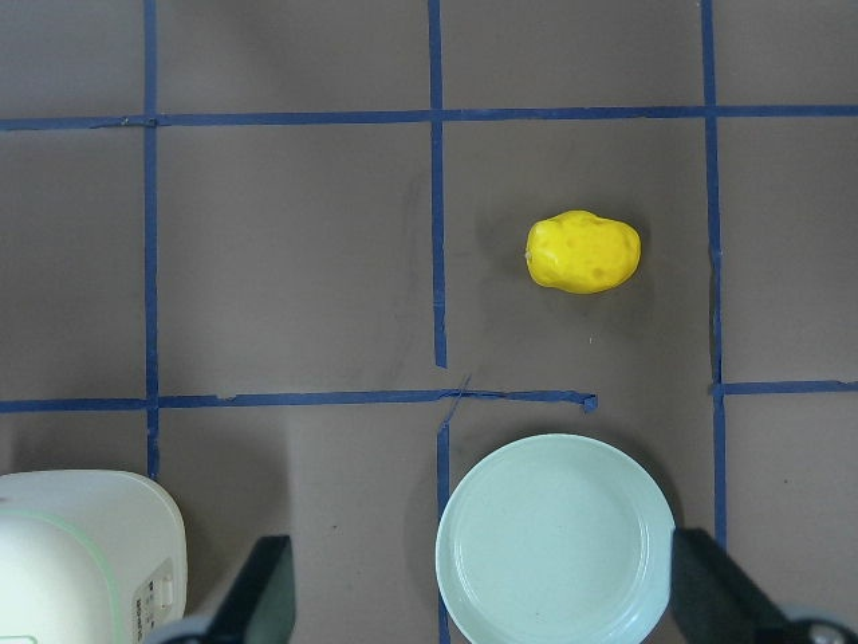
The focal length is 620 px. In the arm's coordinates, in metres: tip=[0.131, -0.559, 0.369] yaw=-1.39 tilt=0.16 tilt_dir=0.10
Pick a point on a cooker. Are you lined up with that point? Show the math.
Cooker: pixel (81, 550)
Going straight down, the gripper lands at: (443, 417)
Gap right in the image ≈ -0.221 m
Gap up in the image ≈ -0.060 m
Image right, in the arm's axes = (cos(yaw), sin(yaw)) = (cos(-1.39), sin(-1.39)) = (0.180, -0.984)
Image up, in the arm's axes = (-sin(yaw), cos(yaw)) = (0.984, 0.180)
Move = gap right * image right + gap up * image up = -0.221 * (0.180, -0.984) + (-0.060) * (0.984, 0.180) = (-0.099, 0.207) m
Target = tip + move = (0.131, -0.559) + (-0.099, 0.207) = (0.032, -0.352) m
Length of the move = sqrt((-0.099)^2 + 0.207^2) = 0.229 m
Lined up (within 0.02 m)? 0.229 >= 0.02, so no
